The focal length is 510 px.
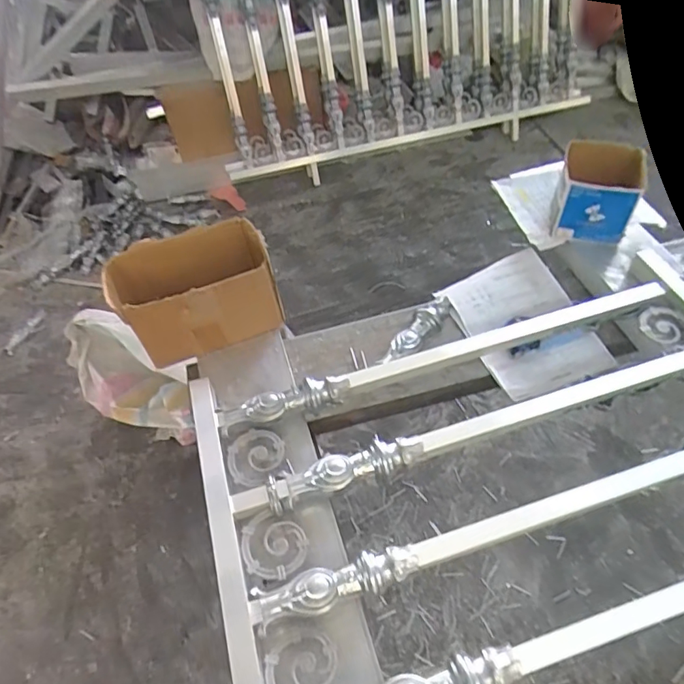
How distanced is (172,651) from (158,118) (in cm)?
209.2

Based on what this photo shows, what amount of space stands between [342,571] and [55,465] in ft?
3.861

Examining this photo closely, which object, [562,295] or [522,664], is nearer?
[522,664]

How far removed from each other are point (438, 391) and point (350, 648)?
16.36 inches

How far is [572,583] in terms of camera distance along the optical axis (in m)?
1.194

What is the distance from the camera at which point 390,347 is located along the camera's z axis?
35.40 inches

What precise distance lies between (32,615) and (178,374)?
0.680 m

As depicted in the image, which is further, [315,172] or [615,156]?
[315,172]

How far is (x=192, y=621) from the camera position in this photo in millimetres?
1215

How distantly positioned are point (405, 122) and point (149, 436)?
159.5cm

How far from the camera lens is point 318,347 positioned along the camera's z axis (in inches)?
36.51

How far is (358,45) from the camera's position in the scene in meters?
2.129

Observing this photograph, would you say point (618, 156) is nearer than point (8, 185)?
Yes

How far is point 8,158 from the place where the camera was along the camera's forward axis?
2258 mm

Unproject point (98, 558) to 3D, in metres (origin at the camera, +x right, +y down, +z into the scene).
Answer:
(-0.624, 0.555, 1.311)

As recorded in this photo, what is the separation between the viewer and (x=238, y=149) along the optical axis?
215.1 centimetres

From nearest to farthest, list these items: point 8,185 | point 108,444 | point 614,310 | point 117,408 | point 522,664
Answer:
1. point 522,664
2. point 614,310
3. point 117,408
4. point 108,444
5. point 8,185

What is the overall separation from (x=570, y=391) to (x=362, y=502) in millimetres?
765

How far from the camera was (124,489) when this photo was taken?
142.1 centimetres

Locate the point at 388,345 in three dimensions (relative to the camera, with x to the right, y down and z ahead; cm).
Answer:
(8.2, 0.6, 91.3)

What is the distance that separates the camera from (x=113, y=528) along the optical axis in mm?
1364

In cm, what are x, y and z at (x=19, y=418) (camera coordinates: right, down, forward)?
(-96.8, 23.0, 153.3)

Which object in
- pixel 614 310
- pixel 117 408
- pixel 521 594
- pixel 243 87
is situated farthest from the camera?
pixel 243 87
